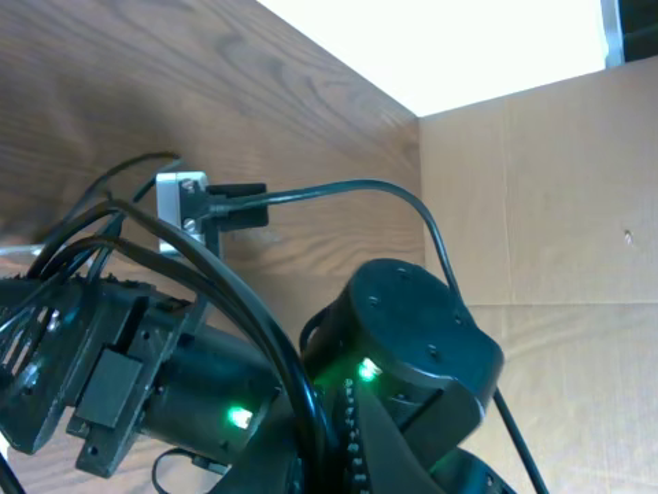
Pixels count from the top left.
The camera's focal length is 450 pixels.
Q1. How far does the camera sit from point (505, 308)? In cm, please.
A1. 85.4cm

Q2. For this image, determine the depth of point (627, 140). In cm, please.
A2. 75.2cm

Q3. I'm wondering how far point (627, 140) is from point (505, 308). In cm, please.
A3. 35.8cm

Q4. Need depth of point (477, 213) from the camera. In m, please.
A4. 0.892m

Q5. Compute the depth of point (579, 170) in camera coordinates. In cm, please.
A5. 79.2cm

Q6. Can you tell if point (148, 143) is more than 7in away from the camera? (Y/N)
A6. Y

